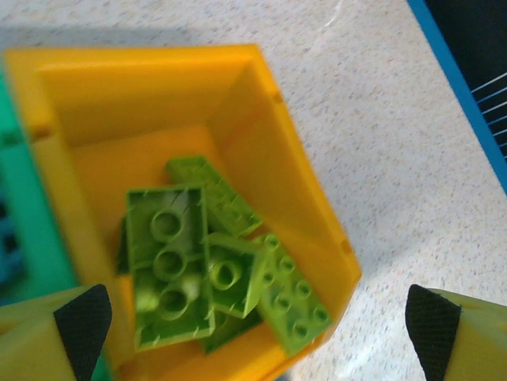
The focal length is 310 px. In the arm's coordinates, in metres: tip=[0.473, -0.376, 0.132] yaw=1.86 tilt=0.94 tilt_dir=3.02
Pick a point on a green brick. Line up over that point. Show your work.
Green brick: at (231, 216)
Going straight down, the gripper lands at: (210, 303)
Offset right in the image ≈ 0.024 m
Offset up in the image ≈ 0.050 m
Image right, in the arm's axes = (cos(yaw), sin(yaw)) = (cos(1.86), sin(1.86)) = (-0.285, 0.958)
Image up, in the arm's axes = (-sin(yaw), cos(yaw)) = (-0.958, -0.285)
Move = offset right × image right + offset up × image up = 0.024 × (-0.285, 0.958) + 0.050 × (-0.958, -0.285) = (-0.055, 0.009) m
New position = tip + move = (0.473, -0.376) + (-0.055, 0.009) = (0.418, -0.367) m
Length of the move = √((-0.055)² + 0.009²) = 0.056 m
Lined up before moving (within 0.02 m)? 0.056 ≥ 0.02, so no
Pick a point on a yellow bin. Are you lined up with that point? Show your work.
Yellow bin: at (106, 114)
Going straight down, the gripper lands at: (210, 303)
Offset right in the image ≈ -0.053 m
Offset up in the image ≈ 0.094 m
Image right, in the arm's axes = (cos(yaw), sin(yaw)) = (cos(1.86), sin(1.86)) = (-0.285, 0.958)
Image up, in the arm's axes = (-sin(yaw), cos(yaw)) = (-0.958, -0.285)
Move = offset right × image right + offset up × image up = -0.053 × (-0.285, 0.958) + 0.094 × (-0.958, -0.285) = (-0.075, -0.078) m
New position = tip + move = (0.473, -0.376) + (-0.075, -0.078) = (0.398, -0.454) m
Length of the move = √((-0.075)² + (-0.078)²) = 0.108 m
Lined up (within 0.02 m)? 0.108 ≥ 0.02, so no
